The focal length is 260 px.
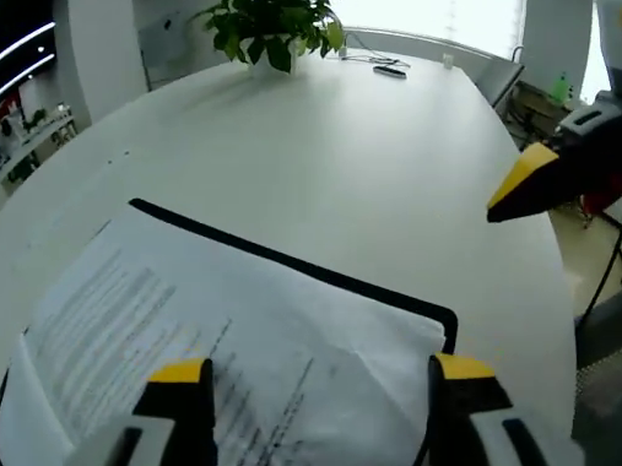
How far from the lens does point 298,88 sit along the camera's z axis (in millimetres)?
497

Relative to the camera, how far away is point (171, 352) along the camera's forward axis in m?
0.118

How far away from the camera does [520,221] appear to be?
0.197 metres

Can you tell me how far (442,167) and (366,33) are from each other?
6.831 feet

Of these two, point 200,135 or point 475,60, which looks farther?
point 475,60

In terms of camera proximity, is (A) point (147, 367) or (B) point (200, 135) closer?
(A) point (147, 367)

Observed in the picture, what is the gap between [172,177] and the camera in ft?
0.859

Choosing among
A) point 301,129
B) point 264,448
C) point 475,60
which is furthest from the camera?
point 475,60

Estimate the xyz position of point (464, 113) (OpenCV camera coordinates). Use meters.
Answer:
(0.313, -0.252, 0.425)

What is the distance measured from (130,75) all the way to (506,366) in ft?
10.051

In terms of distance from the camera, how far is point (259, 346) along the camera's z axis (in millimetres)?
122

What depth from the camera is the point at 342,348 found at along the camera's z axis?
4.59 inches

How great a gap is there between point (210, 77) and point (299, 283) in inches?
35.66

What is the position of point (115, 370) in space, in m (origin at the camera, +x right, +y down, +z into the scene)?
(-0.119, 0.081, 0.106)

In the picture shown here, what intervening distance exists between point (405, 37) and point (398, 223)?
2156mm

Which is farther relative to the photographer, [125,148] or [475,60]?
[475,60]

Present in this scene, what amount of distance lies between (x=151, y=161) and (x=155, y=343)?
276mm

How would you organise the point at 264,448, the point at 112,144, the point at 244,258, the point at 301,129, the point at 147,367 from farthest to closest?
the point at 112,144
the point at 301,129
the point at 244,258
the point at 147,367
the point at 264,448

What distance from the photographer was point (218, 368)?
0.113m

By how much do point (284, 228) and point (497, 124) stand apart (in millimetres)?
509

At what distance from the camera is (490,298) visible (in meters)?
0.144

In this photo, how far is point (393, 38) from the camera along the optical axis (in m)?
1.568

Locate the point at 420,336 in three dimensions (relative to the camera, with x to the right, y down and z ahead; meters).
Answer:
(0.058, 0.055, 0.120)
